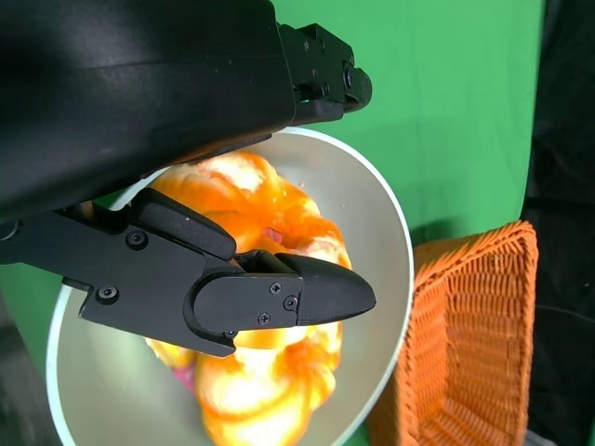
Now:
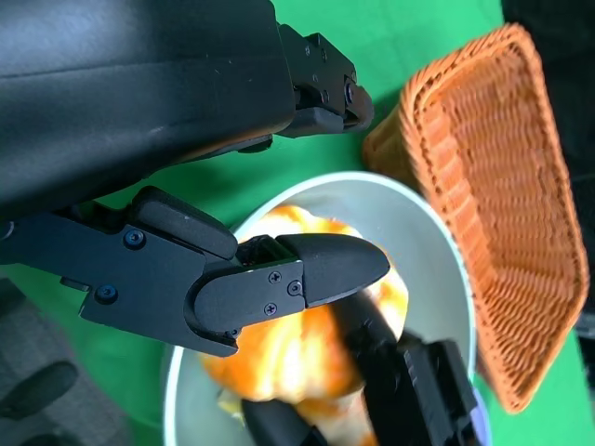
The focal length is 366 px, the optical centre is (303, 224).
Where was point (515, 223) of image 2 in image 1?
[476, 370]
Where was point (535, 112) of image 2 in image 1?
[520, 292]
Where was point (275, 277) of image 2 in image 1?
moved
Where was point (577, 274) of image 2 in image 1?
[514, 433]
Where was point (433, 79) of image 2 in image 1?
[437, 275]
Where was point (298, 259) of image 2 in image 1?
moved
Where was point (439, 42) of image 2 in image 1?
[461, 192]
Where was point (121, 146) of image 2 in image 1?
on the gripper
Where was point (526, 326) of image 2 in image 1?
out of view
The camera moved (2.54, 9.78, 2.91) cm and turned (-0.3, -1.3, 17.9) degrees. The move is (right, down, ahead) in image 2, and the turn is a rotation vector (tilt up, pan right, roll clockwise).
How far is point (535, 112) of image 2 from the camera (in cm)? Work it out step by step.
In image 1: (520, 292)
Lens distortion: small
Corrected for the turn = (520, 292) rotated by (0.3, 1.3, -17.9) degrees = (541, 219)
Disparity in y = 219 - 112 = 107 px
Pixels from centre = 219 - 224 = -5 px
Depth = (focal length × move down - pixels from centre × move ahead) / disparity = (366 × 9.78 - (-5) × 2.91) / 107 = (3579.48 - (-14.55)) / 107 = 3594.03 / 107 = 33.6 cm
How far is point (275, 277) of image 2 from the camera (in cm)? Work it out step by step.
In image 1: it moved, so can't triangulate
Estimated depth ≈ 11.6 cm
